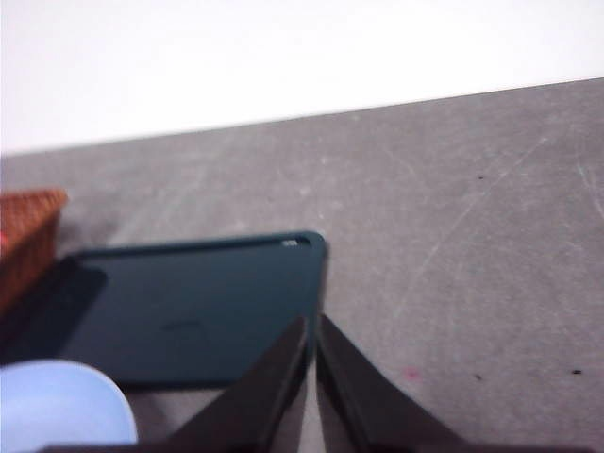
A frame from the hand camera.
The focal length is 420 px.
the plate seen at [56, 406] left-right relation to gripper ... left
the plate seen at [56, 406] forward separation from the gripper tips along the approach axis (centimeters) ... 11
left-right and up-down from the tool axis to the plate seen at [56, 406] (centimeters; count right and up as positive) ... -17, -14
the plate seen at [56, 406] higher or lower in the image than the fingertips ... lower
